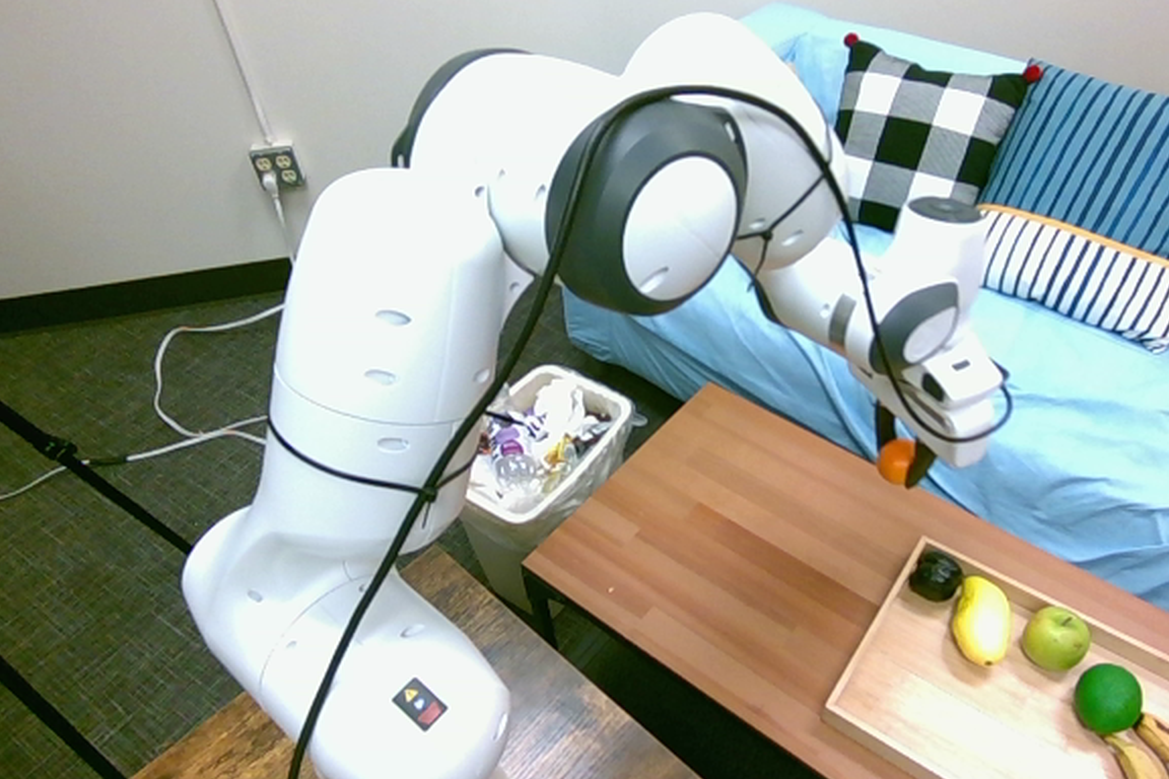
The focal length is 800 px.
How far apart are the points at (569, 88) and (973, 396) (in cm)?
57.0
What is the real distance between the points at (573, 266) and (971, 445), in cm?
58.3
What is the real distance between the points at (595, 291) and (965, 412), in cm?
53.9
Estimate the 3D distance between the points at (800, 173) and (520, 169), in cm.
19.0
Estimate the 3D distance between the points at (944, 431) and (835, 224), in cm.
36.0
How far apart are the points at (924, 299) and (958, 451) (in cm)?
19.6
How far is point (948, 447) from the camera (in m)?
0.834
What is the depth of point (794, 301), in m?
0.774
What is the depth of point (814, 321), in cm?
76.4
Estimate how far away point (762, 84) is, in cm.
45.7
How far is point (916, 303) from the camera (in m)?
0.713
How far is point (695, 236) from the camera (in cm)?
38.6
